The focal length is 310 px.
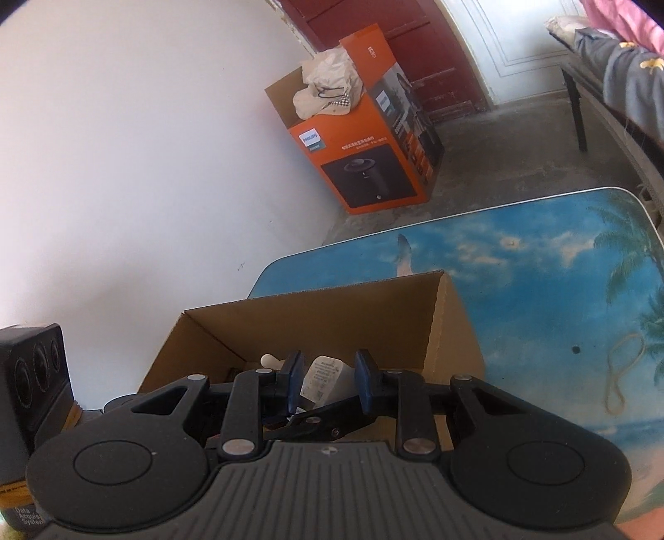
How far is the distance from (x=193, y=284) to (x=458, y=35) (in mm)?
1703

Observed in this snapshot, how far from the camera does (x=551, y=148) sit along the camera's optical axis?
0.94m

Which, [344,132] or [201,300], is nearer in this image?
[201,300]

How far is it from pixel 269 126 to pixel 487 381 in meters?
1.32

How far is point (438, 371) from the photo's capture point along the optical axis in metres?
0.13

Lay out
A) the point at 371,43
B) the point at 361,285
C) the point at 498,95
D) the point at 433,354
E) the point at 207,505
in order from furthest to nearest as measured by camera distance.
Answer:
the point at 498,95
the point at 371,43
the point at 361,285
the point at 433,354
the point at 207,505

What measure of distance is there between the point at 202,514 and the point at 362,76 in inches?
44.46

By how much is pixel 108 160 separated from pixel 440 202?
3.884ft

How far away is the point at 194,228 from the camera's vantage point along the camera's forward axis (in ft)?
3.08

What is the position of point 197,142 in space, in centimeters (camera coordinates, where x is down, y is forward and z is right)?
(-50.0, 95.3, -47.0)

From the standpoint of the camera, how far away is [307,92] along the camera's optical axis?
1059 mm

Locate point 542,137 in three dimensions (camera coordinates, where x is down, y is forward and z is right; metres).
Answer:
(-0.633, 1.006, 0.921)

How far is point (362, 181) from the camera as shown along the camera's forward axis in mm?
1257

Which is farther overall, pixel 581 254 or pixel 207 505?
pixel 581 254

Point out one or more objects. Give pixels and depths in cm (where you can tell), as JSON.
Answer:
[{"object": "blue beach-print table", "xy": [540, 258], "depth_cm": 24.1}, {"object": "adapter", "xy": [322, 380]}]

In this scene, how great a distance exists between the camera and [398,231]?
0.40 metres

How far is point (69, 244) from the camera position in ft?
2.03

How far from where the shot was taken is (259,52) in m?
1.19
